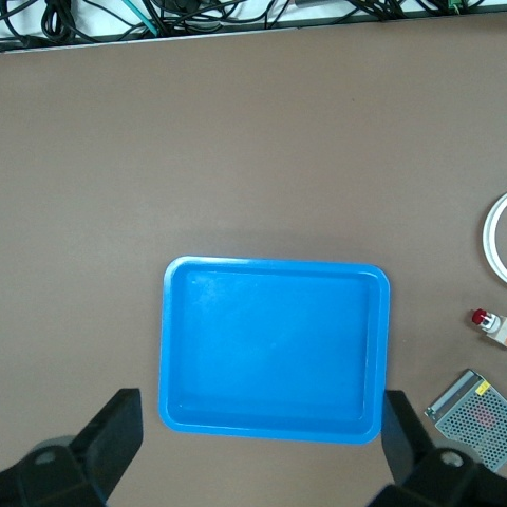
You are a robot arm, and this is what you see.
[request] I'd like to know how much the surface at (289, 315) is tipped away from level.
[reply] 0 degrees
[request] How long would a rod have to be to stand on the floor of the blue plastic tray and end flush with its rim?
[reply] 2.7 cm
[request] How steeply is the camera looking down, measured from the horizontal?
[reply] 83 degrees
